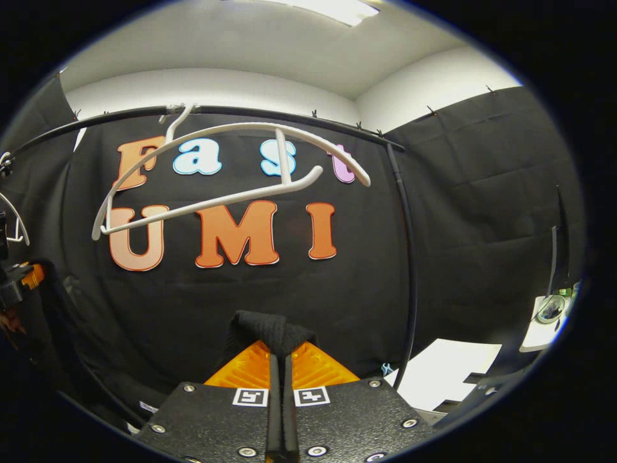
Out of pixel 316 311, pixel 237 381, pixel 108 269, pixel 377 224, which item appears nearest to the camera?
pixel 237 381

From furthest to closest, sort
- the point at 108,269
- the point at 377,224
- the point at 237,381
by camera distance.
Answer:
the point at 377,224, the point at 108,269, the point at 237,381

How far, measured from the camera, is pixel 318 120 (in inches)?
12.54

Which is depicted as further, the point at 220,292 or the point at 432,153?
the point at 432,153

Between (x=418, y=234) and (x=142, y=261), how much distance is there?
147.1cm

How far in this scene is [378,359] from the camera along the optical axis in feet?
3.611

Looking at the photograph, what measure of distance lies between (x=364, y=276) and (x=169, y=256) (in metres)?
0.991

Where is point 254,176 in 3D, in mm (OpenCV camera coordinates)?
(-262, -311, 960)

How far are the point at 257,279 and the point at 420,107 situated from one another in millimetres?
1963

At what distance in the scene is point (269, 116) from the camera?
0.285 m

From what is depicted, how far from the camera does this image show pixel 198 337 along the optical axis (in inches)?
27.13

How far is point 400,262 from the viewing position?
1.246m

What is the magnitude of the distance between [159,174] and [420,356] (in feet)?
5.070

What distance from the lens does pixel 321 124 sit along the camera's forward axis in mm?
325

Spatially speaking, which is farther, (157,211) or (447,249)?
(447,249)

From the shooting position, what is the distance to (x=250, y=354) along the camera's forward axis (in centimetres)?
9.4

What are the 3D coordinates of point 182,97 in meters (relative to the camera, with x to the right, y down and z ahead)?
(-0.926, -1.230, 1.058)

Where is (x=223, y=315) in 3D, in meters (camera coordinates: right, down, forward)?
(-0.350, 0.407, 0.751)

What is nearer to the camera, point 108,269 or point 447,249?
point 108,269

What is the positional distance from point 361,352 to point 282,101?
2.361 meters

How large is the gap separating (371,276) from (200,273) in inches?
35.54

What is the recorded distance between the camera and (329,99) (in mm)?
1913

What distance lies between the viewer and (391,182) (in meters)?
1.374
